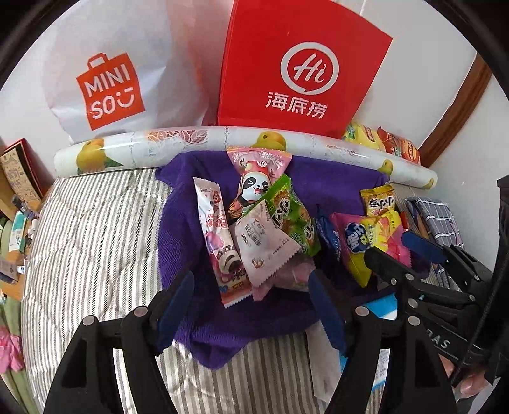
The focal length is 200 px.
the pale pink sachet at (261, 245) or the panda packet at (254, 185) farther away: panda packet
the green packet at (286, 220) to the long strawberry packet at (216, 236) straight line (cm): 6.8
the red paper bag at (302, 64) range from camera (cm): 19.0
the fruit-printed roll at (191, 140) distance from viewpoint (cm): 21.9
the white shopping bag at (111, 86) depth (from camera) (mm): 149
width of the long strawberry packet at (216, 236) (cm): 2.4
